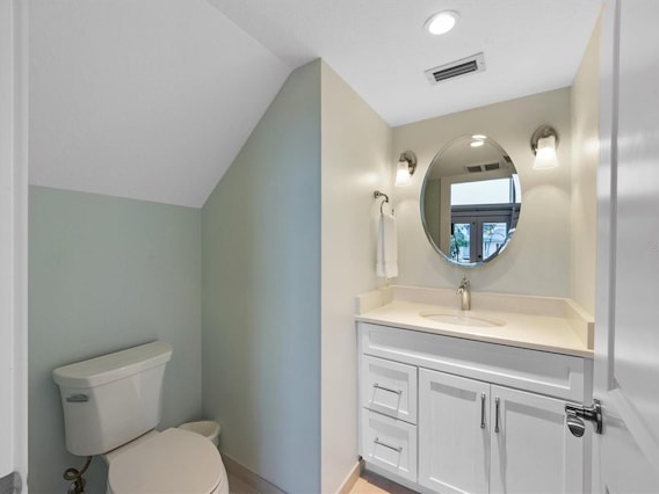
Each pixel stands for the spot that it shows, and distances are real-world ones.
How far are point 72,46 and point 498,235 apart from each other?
7.18 ft

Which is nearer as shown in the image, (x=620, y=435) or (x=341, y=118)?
(x=620, y=435)

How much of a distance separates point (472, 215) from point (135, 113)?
6.28 feet

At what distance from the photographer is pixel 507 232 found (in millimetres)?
1778

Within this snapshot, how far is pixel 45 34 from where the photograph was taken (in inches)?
35.3

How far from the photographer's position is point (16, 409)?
40cm

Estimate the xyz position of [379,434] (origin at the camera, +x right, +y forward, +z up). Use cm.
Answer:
(27, 154, -101)

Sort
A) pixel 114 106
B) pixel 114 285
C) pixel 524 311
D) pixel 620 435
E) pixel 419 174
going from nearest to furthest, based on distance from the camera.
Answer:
1. pixel 620 435
2. pixel 114 106
3. pixel 114 285
4. pixel 524 311
5. pixel 419 174

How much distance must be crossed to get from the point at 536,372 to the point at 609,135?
3.22 feet

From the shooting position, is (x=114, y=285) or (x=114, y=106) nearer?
(x=114, y=106)

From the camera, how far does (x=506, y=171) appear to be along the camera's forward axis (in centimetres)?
178

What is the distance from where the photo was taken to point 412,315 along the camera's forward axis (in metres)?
1.64

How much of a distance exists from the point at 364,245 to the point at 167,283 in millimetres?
1182

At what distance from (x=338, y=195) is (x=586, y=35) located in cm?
122

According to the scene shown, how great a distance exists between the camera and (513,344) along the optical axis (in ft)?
4.02

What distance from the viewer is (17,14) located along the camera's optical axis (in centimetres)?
41

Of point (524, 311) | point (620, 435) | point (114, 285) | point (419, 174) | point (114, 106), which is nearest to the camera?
point (620, 435)

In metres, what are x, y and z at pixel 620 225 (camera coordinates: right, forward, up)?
(0.56, 0.57, 0.04)

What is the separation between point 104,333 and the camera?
1387 millimetres

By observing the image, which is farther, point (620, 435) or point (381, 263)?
point (381, 263)

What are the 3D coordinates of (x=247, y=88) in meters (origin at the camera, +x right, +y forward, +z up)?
(-0.40, 1.38, 0.77)

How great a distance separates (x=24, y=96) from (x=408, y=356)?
1556 millimetres

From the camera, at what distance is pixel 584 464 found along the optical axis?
1117mm
